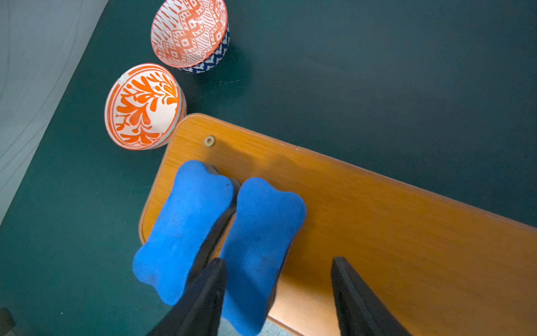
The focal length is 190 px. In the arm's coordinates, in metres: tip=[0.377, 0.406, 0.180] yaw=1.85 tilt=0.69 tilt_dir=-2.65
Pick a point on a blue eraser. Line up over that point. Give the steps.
Blue eraser: at (271, 211)
Spot straight below the gripper: (281, 273)
Gap right in the picture ≈ -0.004 m
Gap up in the picture ≈ 0.028 m
Picture right, in the arm's axes = (cos(yaw), sin(yaw)) = (cos(1.85), sin(1.85)) = (-0.276, 0.961)
Picture up, in the arm's axes = (-sin(yaw), cos(yaw)) = (-0.961, -0.276)
Move = gap right × picture right + gap up × picture up = -0.004 × (-0.276, 0.961) + 0.028 × (-0.961, -0.276) = (-0.026, -0.012) m
New position = tip + move = (0.377, 0.406) + (-0.026, -0.012) = (0.351, 0.394) m
Distance to move = √((-0.026)² + (-0.012)²) = 0.029 m
Lined up before the move (within 0.02 m)? 0.029 ≥ 0.02, so no
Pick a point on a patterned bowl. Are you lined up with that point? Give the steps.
Patterned bowl: at (146, 103)
Spot straight below the gripper: (281, 273)
Gap right in the picture ≈ -0.227 m
Gap up in the picture ≈ 0.176 m
Picture right, in the arm's axes = (cos(yaw), sin(yaw)) = (cos(1.85), sin(1.85)) = (-0.276, 0.961)
Picture up, in the arm's axes = (-sin(yaw), cos(yaw)) = (-0.961, -0.276)
Move = gap right × picture right + gap up × picture up = -0.227 × (-0.276, 0.961) + 0.176 × (-0.961, -0.276) = (-0.106, -0.267) m
New position = tip + move = (0.377, 0.406) + (-0.106, -0.267) = (0.271, 0.139) m
Distance to move = √((-0.106)² + (-0.267)²) = 0.287 m
Lined up (within 0.02 m)? 0.287 ≥ 0.02, so no
